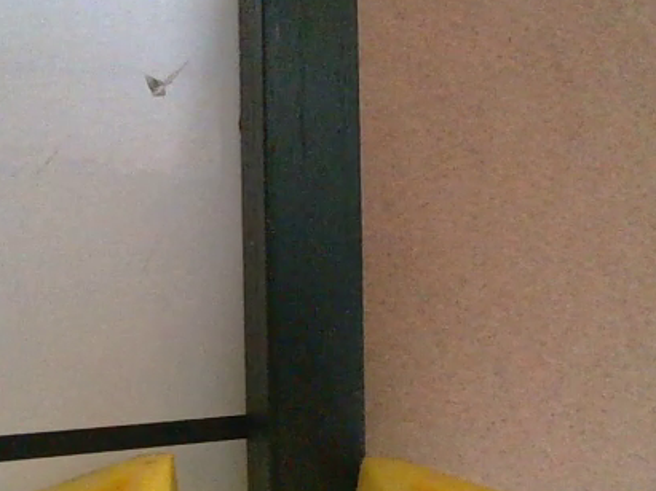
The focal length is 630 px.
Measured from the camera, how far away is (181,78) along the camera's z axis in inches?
3.90

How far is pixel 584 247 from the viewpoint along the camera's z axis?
0.127 m

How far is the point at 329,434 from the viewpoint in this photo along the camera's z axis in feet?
0.311

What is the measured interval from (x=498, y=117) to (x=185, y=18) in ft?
0.193

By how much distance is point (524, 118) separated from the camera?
0.401ft

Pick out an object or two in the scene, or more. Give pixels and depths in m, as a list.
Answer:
- moulding [304, 190]: 0.094 m

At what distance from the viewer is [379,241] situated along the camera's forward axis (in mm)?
110

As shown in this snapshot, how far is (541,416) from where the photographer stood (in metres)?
0.123

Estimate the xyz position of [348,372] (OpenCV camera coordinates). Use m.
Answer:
(0.003, 0.019, 0.096)

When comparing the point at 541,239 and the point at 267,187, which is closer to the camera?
the point at 267,187

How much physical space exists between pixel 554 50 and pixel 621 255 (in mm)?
42

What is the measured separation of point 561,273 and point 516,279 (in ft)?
0.034

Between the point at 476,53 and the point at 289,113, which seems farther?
the point at 476,53

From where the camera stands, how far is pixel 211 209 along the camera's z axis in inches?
3.96

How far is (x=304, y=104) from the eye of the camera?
0.095 meters

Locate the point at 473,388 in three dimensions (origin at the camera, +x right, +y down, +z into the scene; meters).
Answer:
(0.026, 0.026, 0.117)
